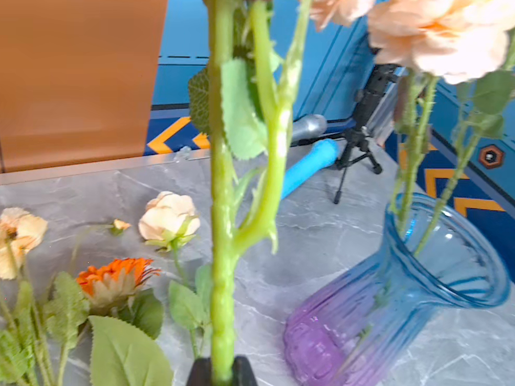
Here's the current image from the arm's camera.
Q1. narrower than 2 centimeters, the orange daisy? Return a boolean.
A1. false

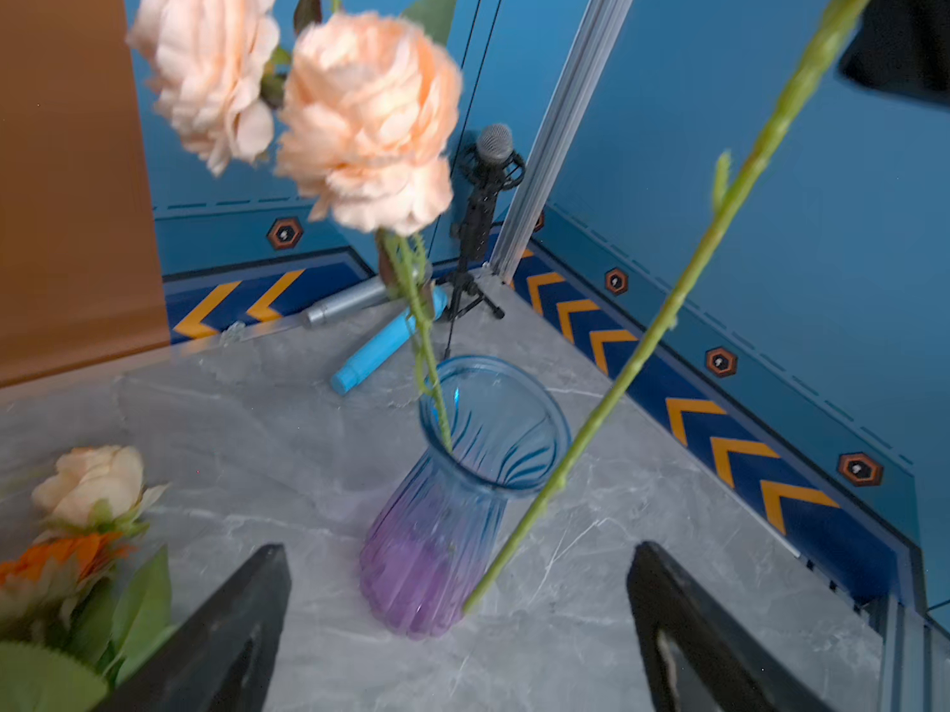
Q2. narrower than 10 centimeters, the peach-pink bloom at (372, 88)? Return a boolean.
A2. true

